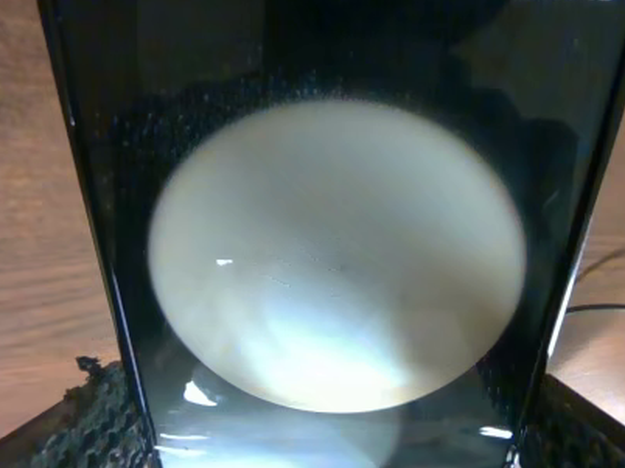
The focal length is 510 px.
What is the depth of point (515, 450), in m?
0.094
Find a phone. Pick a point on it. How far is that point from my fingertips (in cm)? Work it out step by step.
Where the fingertips would meet: pixel (336, 399), depth ≈ 9.5 cm
Phone: pixel (473, 38), depth ≈ 6.3 cm
Forward = object depth - fingertip depth = 6.3 - 9.5 = -3.2 cm
Right of the fingertips ≈ 1.7 cm
Down from the fingertips ≈ -5.7 cm
Distance = √(forward² + right² + down²) = √((-3.2)² + 1.7² + (-5.7)²) = 6.8 cm
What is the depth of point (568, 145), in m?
0.069
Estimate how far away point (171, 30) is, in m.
0.063
